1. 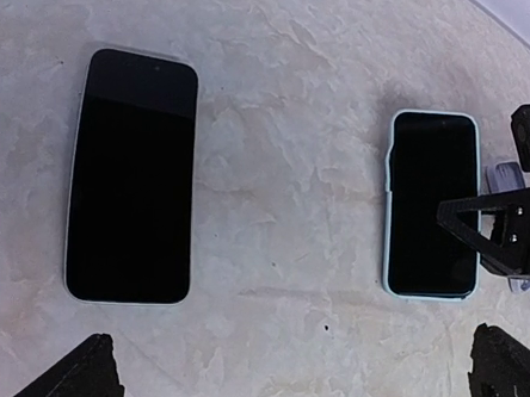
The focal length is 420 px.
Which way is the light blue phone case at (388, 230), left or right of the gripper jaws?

right

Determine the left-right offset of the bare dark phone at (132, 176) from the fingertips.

8.7 cm left

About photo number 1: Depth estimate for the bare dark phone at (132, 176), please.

approx. 22.3 cm

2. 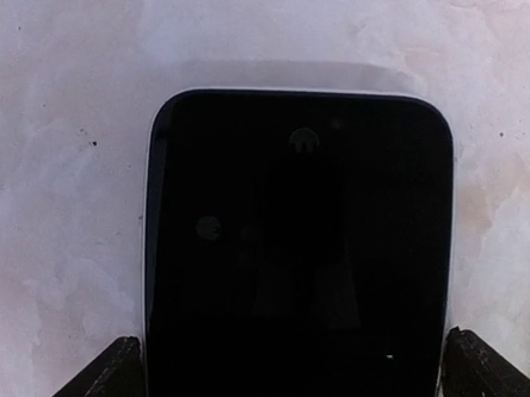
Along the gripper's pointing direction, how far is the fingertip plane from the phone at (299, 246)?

approx. 1.0 cm

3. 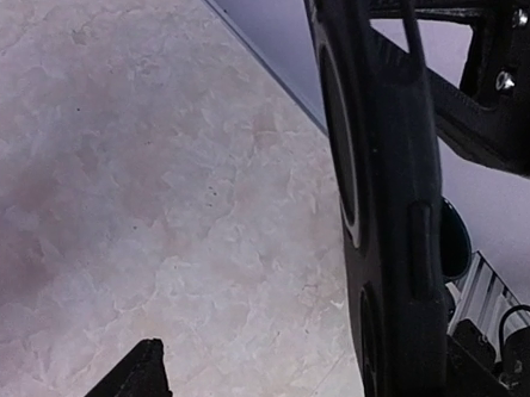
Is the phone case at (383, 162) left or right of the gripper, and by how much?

1.3 cm right

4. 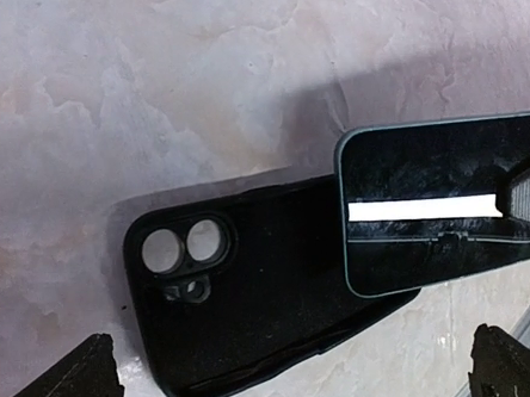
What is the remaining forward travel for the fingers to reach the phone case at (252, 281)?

approx. 6.0 cm

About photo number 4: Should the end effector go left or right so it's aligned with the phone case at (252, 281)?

left

